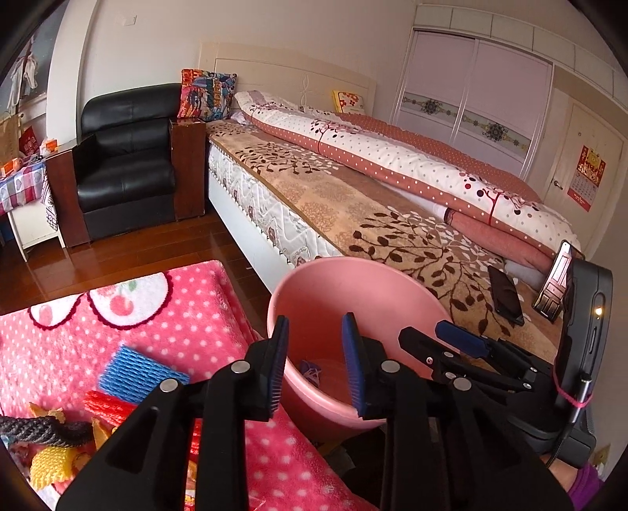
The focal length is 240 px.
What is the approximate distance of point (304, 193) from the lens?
56.6 centimetres

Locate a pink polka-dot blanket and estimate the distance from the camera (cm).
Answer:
(188, 314), 24.0 cm

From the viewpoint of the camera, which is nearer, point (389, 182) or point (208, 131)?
point (389, 182)

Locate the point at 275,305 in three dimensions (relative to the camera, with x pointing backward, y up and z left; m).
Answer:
(-0.239, -0.047, 0.040)

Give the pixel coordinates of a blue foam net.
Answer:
(140, 372)

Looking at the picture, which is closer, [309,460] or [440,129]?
[309,460]

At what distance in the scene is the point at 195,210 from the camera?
122.4 centimetres

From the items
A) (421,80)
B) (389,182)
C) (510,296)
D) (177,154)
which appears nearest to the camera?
(510,296)

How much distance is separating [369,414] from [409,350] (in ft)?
0.366

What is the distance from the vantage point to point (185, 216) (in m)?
1.204

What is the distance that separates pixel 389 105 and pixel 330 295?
9.420 ft

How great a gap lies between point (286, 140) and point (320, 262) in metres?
0.831

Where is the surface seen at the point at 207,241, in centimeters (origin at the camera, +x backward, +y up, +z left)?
(-111.5, 8.5, 53.6)

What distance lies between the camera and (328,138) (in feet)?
2.516

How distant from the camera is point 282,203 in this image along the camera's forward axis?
629 mm

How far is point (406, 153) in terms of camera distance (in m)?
0.583

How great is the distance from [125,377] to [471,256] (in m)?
0.597

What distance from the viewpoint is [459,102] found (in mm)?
1850

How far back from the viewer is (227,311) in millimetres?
256
